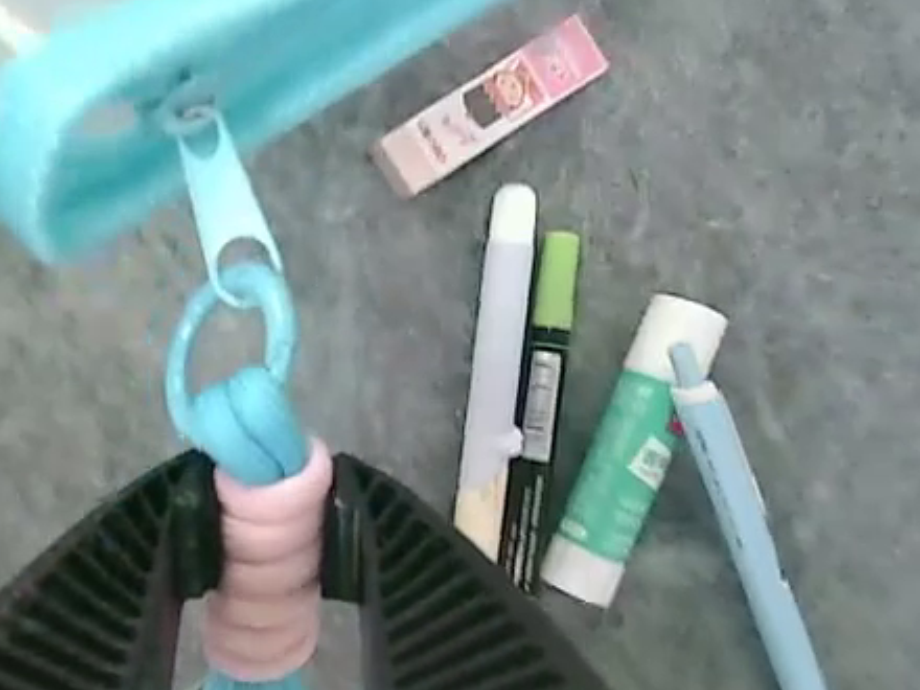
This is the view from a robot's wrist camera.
Q: Copying the photo's arrangement of the blue pen at (755, 565) and the white pen at (496, 366) onto a shelf, which side would the white pen at (496, 366) occupy, right or left?
A: Left
Q: Which way, right or left, would the white pen at (496, 366) travel in the picture if someone kicked it straight away from the blue pen at (755, 565)?
A: Left
Q: Which is safer from a crop that removes the top part of the photo, the blue pen at (755, 565) or the white pen at (496, 366)?
A: The blue pen
